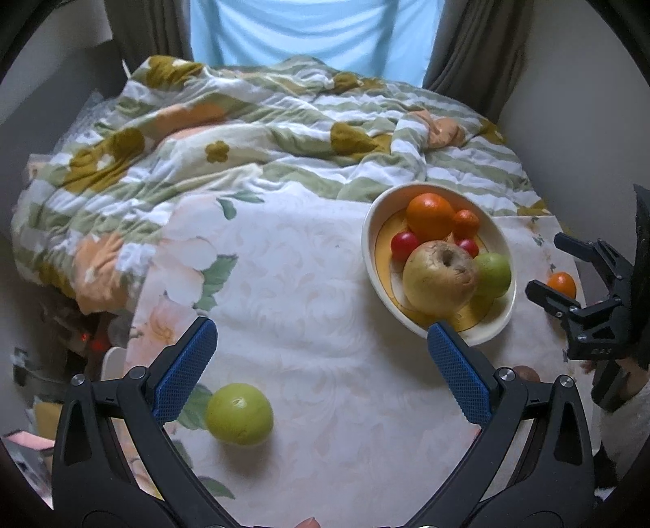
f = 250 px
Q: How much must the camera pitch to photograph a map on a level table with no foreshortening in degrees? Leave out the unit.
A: 28
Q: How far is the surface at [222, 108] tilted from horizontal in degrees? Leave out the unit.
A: 70
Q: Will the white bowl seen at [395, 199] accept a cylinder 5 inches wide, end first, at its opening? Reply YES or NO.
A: YES.
